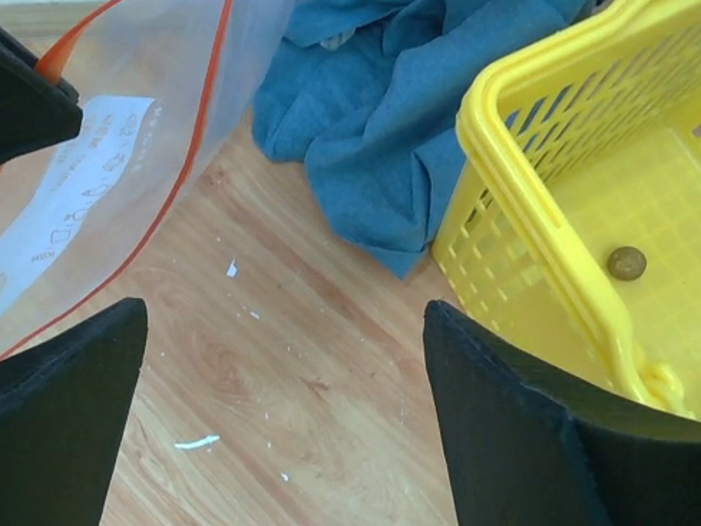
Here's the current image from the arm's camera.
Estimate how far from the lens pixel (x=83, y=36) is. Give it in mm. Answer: About 168 millimetres from the camera.
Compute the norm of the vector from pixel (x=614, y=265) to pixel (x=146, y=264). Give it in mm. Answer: Estimated: 383 millimetres.
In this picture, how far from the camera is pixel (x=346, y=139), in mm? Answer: It's 420 millimetres away.
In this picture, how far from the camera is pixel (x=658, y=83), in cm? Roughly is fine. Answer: Looks like 37 centimetres.
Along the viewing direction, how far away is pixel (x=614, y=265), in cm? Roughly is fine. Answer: Approximately 47 centimetres.
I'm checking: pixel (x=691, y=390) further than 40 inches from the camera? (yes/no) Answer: No.
